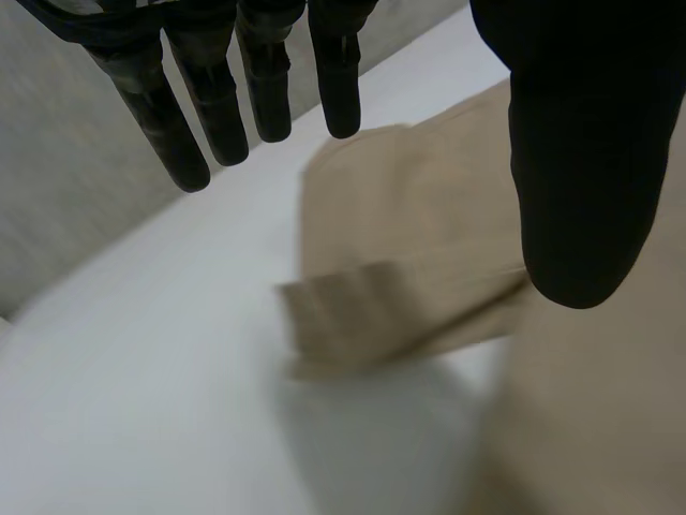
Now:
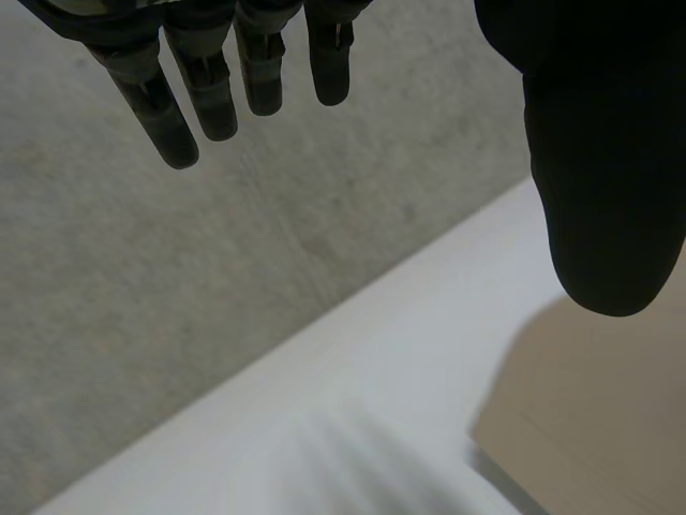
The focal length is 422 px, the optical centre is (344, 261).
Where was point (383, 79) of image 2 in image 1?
out of view
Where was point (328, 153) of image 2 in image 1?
out of view
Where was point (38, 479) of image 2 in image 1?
[44, 263]
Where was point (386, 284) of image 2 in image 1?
[368, 81]
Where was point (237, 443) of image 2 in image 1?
[234, 220]
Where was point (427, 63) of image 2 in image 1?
out of view
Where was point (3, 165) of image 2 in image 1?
out of view
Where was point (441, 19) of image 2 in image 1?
out of view
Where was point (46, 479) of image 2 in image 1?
[52, 263]
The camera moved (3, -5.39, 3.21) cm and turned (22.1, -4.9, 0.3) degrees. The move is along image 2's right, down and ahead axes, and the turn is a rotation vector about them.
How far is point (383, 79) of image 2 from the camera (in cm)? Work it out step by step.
Match in image 1: out of view, so can't triangulate
Depth by eye ≈ 72.6 cm
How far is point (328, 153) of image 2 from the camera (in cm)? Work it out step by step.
Match in image 1: out of view, so can't triangulate
Depth by eye ≈ 69.7 cm
